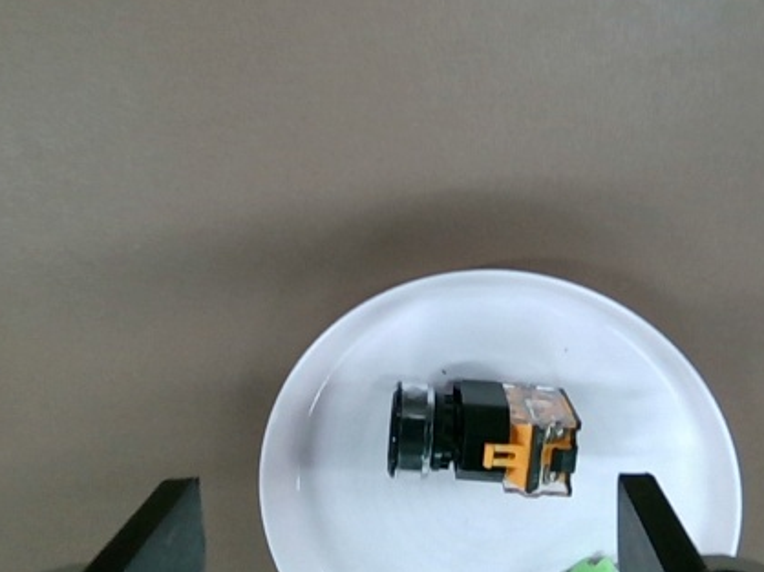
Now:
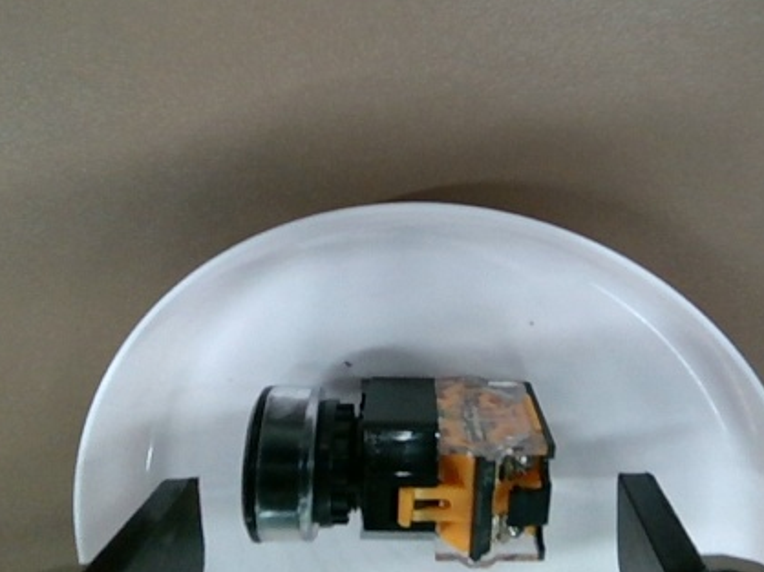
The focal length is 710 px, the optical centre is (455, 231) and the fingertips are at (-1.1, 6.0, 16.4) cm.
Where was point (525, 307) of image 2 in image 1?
[562, 339]
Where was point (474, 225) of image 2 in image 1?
[534, 285]
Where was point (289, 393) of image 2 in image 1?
[415, 386]
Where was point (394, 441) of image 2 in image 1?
[482, 415]
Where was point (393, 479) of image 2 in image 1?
[482, 438]
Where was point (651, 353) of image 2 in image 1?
[642, 371]
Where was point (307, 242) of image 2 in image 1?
[424, 292]
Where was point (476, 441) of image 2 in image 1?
[532, 418]
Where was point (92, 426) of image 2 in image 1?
[280, 400]
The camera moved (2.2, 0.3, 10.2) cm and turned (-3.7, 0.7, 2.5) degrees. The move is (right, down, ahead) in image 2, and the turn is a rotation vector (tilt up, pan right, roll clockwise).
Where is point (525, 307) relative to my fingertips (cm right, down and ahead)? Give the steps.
Match in image 1: (562, 339)
Lens distortion: small
Without the rotation = (562, 339) rotated by (3.7, -0.7, -2.5) degrees = (556, 288)
Shift in x = 556 - 525 = 31 px
Pixels from centre = 556 - 455 = 101 px
Depth = (focal length * move right - pixels from centre * move ahead) / shift = (710 * 2.2 - 101 * 10.2) / 31 = (1562 - 1030.2) / 31 = 531.8 / 31 = 17.2 cm
Right of the camera = (x - centre x) * depth / focal length = (525 - 455) * 17.2 / 710 = 1.7 cm
Down from the camera = (y - centre y) * depth / focal length = (307 - 231) * 17.2 / 710 = 1.8 cm
From the fingertips = (right, down, depth) - fingertips = (1.7, 1.8, 17.2) - (-1.1, 6.0, 16.4) = (2.8, -4.2, 0.8) cm
If I closed now, would that point be between the fingertips? no
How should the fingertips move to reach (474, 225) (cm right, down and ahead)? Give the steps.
Match in image 1: (534, 285)
Lens distortion: small
Without the rotation = (534, 285) rotated by (3.7, -0.7, -2.5) degrees = (526, 236)
Shift in x = 526 - 474 = 52 px
Pixels from centre = 526 - 455 = 71 px
Depth = (focal length * move right - pixels from centre * move ahead) / shift = (710 * 2.2 - 71 * 10.2) / 52 = (1562 - 724.2) / 52 = 837.8 / 52 = 16.1 cm
Right of the camera = (x - centre x) * depth / focal length = (474 - 455) * 16.1 / 710 = 0.4 cm
Down from the camera = (y - centre y) * depth / focal length = (225 - 231) * 16.1 / 710 = -0.1 cm
From the fingertips = (right, down, depth) - fingertips = (0.4, -0.1, 16.1) - (-1.1, 6.0, 16.4) = (1.5, -6.1, -0.3) cm
If I closed now, would that point be between the fingertips? no
